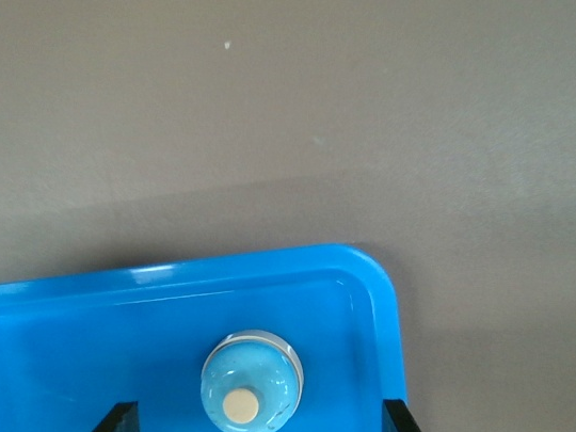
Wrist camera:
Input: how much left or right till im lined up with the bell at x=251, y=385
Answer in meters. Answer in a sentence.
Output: To line the gripper up with the bell at x=251, y=385, it needs to move 0.009 m left.
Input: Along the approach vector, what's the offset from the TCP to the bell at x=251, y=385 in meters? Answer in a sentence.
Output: In the gripper's forward direction, the gap from the tips to the bell at x=251, y=385 measures 0.067 m.
